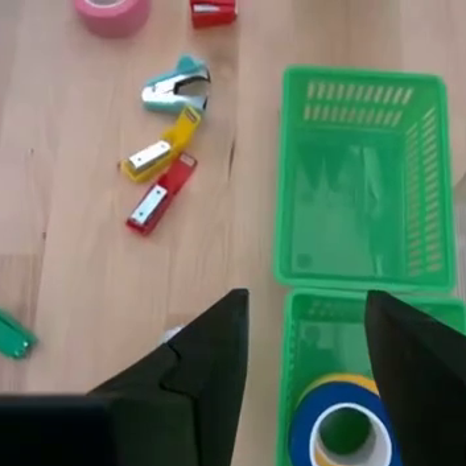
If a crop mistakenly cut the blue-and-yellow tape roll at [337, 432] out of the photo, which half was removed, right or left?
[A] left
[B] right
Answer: [B] right
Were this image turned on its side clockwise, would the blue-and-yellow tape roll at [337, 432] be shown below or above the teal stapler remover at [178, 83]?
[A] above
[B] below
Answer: [B] below
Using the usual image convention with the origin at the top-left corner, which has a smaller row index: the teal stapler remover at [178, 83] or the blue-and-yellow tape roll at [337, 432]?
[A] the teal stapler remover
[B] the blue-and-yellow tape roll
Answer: [A] the teal stapler remover
